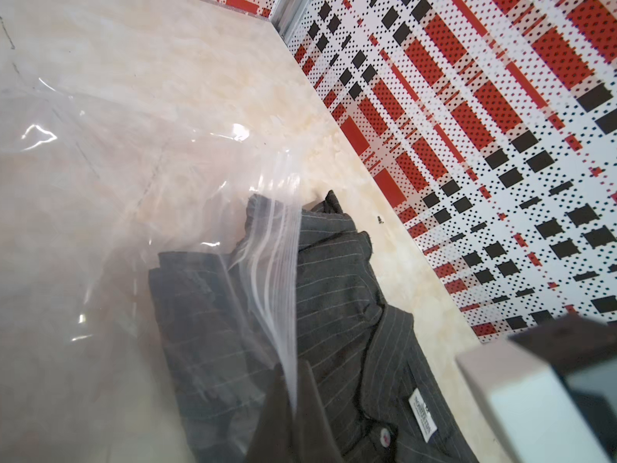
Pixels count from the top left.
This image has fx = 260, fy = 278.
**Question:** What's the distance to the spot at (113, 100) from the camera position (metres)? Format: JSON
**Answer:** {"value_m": 0.206}

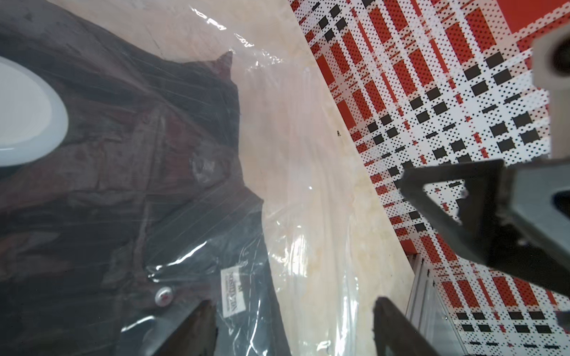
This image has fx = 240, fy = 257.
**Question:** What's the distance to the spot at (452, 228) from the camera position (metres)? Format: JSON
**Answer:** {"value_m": 0.145}

